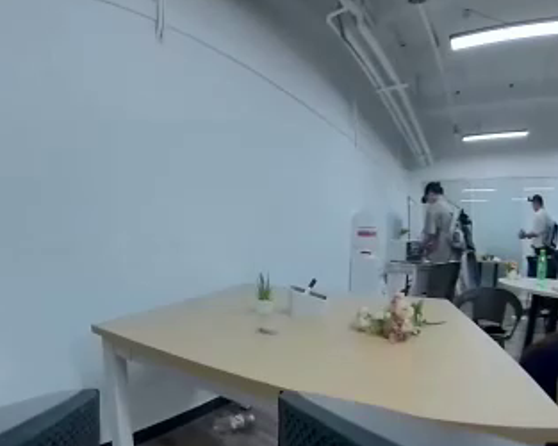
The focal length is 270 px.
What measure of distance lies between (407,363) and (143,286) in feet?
3.23

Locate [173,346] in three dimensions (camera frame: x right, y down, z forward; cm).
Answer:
(-21.6, 27.1, 51.3)

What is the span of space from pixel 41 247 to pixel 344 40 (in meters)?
2.90

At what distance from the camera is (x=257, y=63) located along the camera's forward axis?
1.90m

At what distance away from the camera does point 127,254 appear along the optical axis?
0.97m

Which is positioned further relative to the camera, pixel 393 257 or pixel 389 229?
pixel 389 229

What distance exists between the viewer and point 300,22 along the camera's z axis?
8.772ft

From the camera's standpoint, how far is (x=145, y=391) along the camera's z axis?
0.98 m

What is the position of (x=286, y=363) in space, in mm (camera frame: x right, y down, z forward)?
(27, 270, 499)

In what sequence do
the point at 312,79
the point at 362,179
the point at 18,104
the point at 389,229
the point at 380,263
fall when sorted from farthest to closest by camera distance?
the point at 389,229, the point at 362,179, the point at 380,263, the point at 312,79, the point at 18,104

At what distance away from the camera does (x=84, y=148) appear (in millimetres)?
850

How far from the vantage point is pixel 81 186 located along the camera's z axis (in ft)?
2.72

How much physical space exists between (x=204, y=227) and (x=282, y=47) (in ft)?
6.06

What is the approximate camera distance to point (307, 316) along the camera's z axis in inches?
33.34

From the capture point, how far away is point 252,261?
1.65m

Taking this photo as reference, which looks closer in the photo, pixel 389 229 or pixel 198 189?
pixel 198 189

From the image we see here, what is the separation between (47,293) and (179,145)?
2.981 ft

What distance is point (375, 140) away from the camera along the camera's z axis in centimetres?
437.3

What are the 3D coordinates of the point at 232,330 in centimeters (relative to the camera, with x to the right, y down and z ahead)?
(-11.1, 28.4, 67.1)

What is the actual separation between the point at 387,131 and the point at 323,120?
2934mm

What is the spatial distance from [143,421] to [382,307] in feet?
3.88

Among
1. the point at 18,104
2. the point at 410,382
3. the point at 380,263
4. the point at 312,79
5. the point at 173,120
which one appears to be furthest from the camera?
the point at 380,263

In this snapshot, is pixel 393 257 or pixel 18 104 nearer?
pixel 18 104
